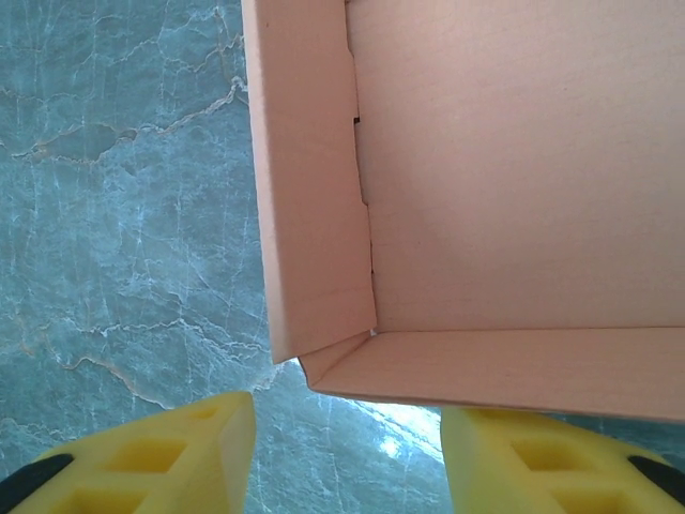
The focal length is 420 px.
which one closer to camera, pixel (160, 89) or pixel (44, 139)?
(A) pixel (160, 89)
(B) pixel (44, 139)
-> (A) pixel (160, 89)
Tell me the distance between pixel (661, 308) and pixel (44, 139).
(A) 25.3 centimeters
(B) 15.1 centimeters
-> (A) 25.3 centimeters
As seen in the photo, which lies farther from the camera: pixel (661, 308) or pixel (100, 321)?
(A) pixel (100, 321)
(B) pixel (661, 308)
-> (A) pixel (100, 321)
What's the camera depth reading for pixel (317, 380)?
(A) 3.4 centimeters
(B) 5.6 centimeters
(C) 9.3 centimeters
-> (C) 9.3 centimeters
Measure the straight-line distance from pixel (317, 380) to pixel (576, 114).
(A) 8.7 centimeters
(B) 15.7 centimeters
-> (A) 8.7 centimeters
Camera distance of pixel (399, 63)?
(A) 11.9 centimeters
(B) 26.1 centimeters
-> (A) 11.9 centimeters
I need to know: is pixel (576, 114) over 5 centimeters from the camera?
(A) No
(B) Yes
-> (B) Yes
